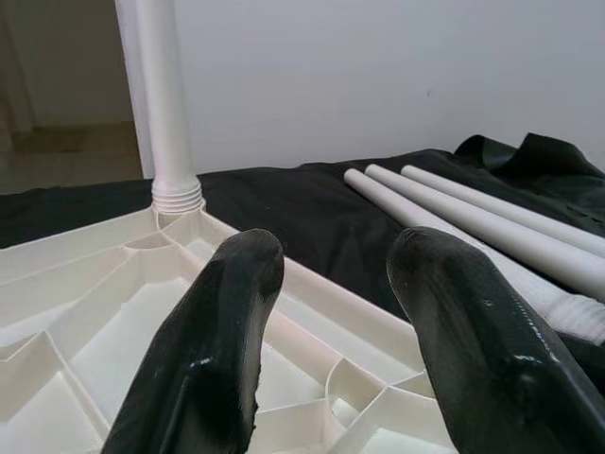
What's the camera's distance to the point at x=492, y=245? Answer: 17.1 inches
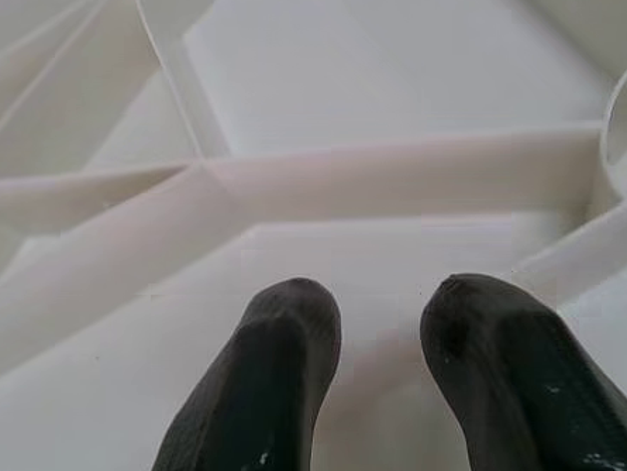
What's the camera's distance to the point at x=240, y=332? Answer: 3.1 inches
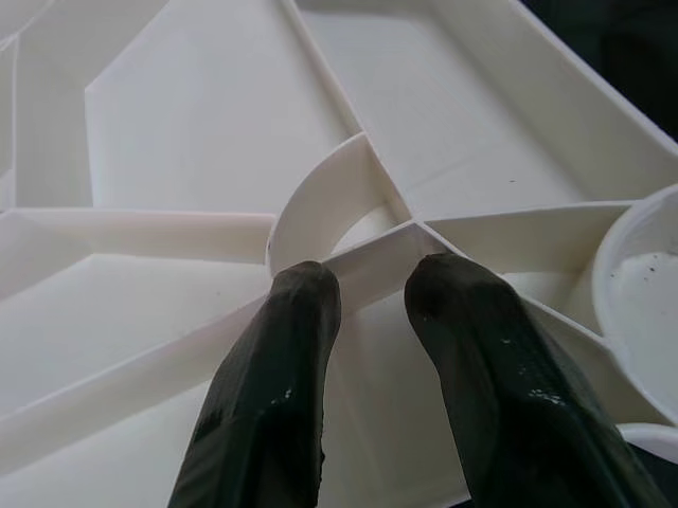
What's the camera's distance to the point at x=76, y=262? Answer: 5.9 inches
